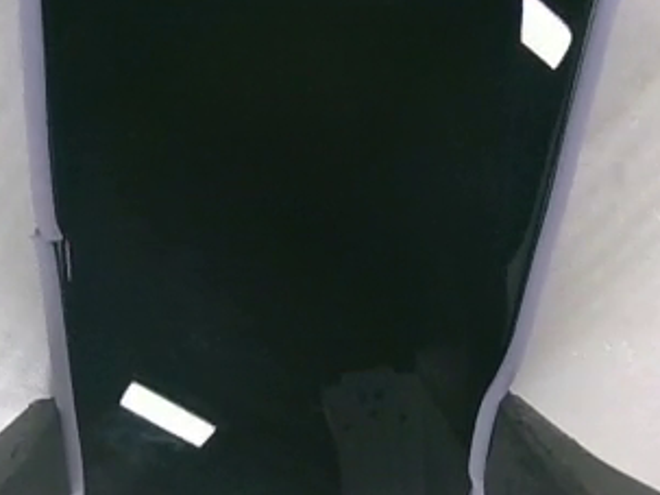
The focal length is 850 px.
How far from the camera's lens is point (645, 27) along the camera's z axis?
0.130m

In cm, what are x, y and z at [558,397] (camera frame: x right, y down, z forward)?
(4.2, 2.8, 15.7)

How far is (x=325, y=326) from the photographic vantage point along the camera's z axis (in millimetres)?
134

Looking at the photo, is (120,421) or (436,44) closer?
(436,44)

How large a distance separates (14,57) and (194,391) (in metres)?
0.058

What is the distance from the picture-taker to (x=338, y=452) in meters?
0.145

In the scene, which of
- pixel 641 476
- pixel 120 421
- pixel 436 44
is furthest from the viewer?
pixel 641 476

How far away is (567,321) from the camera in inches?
5.92

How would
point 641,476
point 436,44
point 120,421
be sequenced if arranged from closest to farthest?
point 436,44 < point 120,421 < point 641,476

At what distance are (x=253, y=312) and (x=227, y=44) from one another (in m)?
0.041

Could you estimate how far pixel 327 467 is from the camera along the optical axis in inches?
5.75

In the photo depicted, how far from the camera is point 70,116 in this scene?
117mm

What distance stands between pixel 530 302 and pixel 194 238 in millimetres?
55

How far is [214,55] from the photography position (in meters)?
0.114

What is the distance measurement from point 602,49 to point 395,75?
0.032m

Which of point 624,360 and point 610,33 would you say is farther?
point 624,360

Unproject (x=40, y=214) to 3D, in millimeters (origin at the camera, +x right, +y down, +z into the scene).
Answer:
(-43, -5, 125)

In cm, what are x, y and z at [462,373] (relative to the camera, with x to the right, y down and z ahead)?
(2.2, 2.1, 14.1)

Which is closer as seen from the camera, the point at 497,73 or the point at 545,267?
the point at 497,73

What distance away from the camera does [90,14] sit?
11.1 centimetres

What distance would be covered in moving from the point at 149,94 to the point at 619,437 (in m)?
0.109

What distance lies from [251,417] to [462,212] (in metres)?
0.048

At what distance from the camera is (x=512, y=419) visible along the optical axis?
0.128 m
